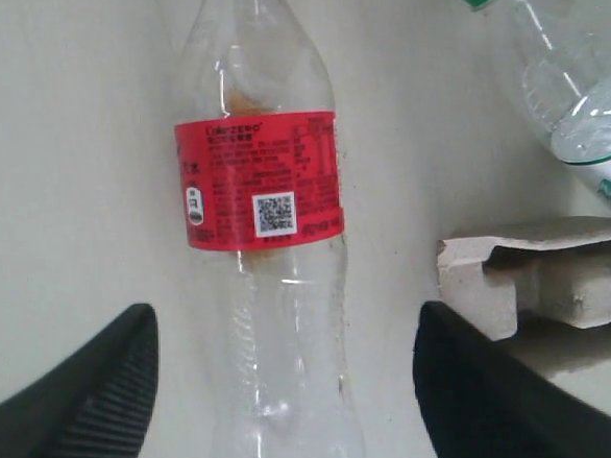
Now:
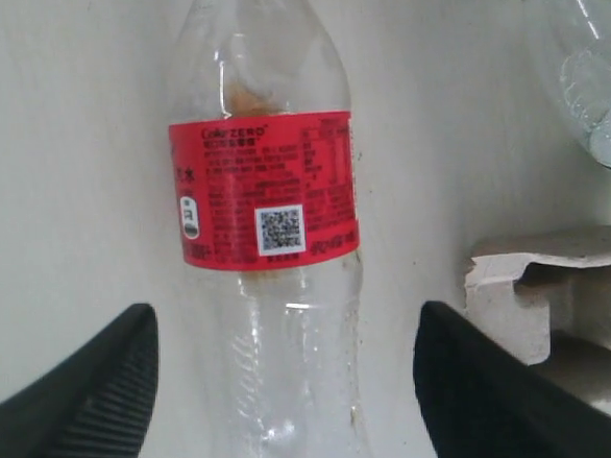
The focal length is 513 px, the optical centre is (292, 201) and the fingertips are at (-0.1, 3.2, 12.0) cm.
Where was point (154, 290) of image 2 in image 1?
[160, 278]
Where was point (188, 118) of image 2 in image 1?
[192, 118]
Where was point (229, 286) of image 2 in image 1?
[230, 265]
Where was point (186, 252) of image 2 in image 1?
[191, 238]
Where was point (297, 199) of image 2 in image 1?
[289, 187]
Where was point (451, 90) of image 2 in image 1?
[426, 95]
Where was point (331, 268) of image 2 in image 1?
[319, 248]
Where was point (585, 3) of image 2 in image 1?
[539, 18]
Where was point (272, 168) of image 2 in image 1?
[267, 160]
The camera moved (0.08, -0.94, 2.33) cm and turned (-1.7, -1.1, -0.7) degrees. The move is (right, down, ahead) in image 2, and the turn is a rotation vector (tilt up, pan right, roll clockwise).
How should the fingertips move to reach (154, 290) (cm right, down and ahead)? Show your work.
Match in image 1: (160, 278)
Lens distortion: small
Without the rotation = (160, 278) rotated by (1.7, 1.1, 0.7) degrees = (170, 261)
Disparity in y = 261 − 290 = -29 px
Pixels from centre = 261 − 201 = 60 px
Depth = (focal length × move down − pixels from centre × move ahead) ÷ disparity = (513 × (-0.94) − 60 × 2.33) ÷ (-29) = (-482.22 − 139.8) ÷ (-29) = -622.02 ÷ (-29) = 21.4 cm
Right of the camera = (x − centre x) × depth ÷ focal length = (154 − 292) × 21.4 ÷ 513 = -5.8 cm
Down from the camera = (y − centre y) × depth ÷ focal length = (290 − 201) × 21.4 ÷ 513 = 3.7 cm
Offset = (right, down, depth) − fingertips = (-5.8, 3.7, 21.4) − (-0.1, 3.2, 12.0) = (-5.7, 0.5, 9.4) cm
Would the fingertips close on that exact spot? no
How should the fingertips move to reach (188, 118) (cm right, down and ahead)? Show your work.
Match in image 1: (192, 118)
Lens distortion: small, but the point shifts too little to triangulate reliably
Depth ≈ 16.0 cm
Right of the camera = (x − centre x) × depth ÷ focal length = (188 − 292) × 16.0 ÷ 513 = -3.2 cm
Down from the camera = (y − centre y) × depth ÷ focal length = (118 − 201) × 16.0 ÷ 513 = -2.6 cm
Offset = (right, down, depth) − fingertips = (-3.2, -2.6, 16.0) − (-0.1, 3.2, 12.0) = (-3.1, -5.8, 4.0) cm
Would the fingertips close on that exact spot? no
